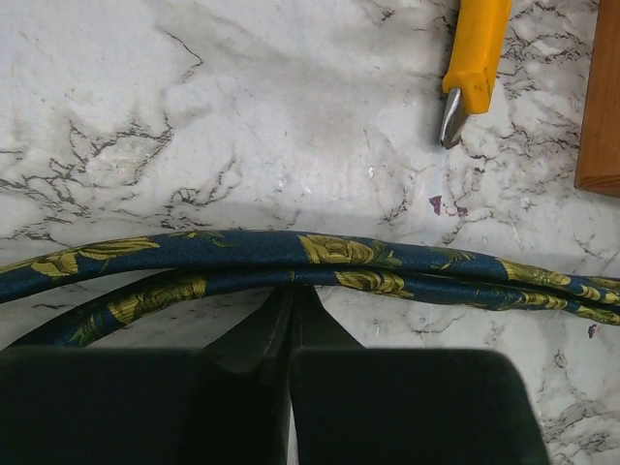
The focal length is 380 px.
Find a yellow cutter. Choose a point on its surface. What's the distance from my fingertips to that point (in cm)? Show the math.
Where the fingertips would meet: at (295, 285), depth ≈ 14.9 cm
Yellow cutter: at (482, 18), depth ≈ 15.8 cm
Ahead = object depth - fingertip depth = 15.8 - 14.9 = 0.9 cm
Right of the fingertips ≈ 7.8 cm
Down from the fingertips ≈ -11.1 cm
Straight-line distance = sqrt(ahead^2 + right^2 + down^2) = sqrt(0.9^2 + 7.8^2 + (-11.1)^2) = 13.6 cm
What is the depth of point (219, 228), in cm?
14.0
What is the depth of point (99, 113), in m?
0.12
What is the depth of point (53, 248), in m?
0.12
